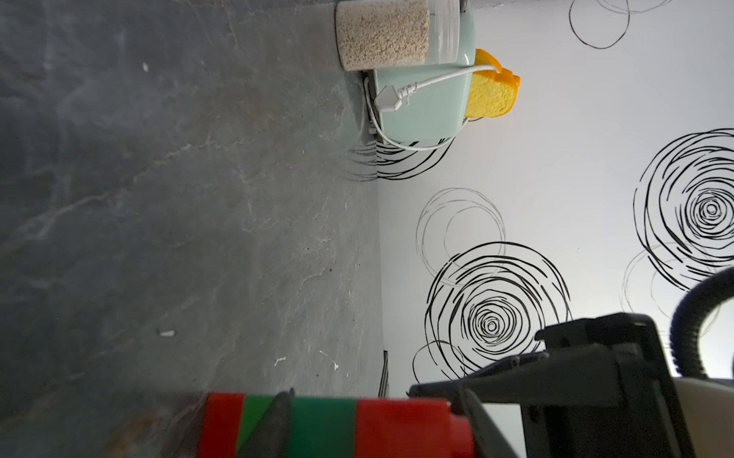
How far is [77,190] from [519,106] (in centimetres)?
76.3

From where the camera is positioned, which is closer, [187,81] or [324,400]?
[324,400]

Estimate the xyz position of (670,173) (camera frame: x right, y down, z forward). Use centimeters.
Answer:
(60.7, -10.6, 67.1)

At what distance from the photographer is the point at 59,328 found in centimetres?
7.2

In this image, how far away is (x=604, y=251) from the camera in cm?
70.0

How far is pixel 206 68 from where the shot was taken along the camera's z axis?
4.83 inches

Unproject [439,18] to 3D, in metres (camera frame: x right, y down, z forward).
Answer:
(0.070, -0.192, 0.322)

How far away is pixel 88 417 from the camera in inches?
3.11

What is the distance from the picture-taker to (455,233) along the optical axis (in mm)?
736

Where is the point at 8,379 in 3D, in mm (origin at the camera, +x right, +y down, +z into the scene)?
(-65, 25, 64)

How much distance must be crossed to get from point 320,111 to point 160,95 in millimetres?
182

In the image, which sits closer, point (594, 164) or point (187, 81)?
point (187, 81)

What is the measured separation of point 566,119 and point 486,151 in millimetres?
168

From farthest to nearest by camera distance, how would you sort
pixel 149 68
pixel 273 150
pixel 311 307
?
pixel 311 307
pixel 273 150
pixel 149 68

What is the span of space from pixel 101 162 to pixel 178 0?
61 millimetres

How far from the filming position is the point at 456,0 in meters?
0.321

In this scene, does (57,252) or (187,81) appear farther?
(187,81)

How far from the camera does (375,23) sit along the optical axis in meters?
0.330

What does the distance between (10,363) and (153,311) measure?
34mm

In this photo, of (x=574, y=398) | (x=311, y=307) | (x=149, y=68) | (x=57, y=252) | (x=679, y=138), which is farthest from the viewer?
(x=679, y=138)

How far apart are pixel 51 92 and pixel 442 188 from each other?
0.701m

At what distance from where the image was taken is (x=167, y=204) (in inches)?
4.08

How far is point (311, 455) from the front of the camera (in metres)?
0.074
